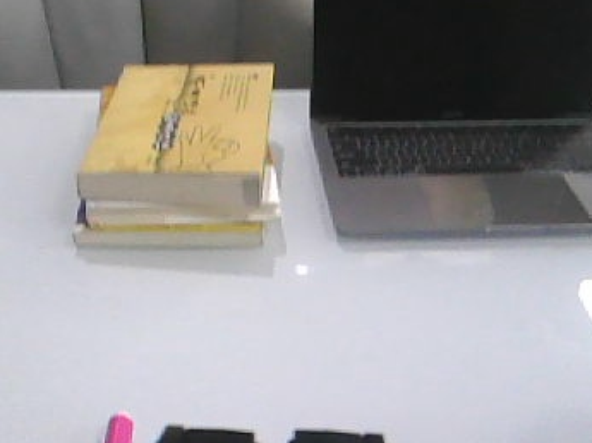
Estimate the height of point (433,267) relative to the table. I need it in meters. 0.00 m
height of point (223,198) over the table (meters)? 0.05 m
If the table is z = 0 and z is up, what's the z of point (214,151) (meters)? 0.07 m
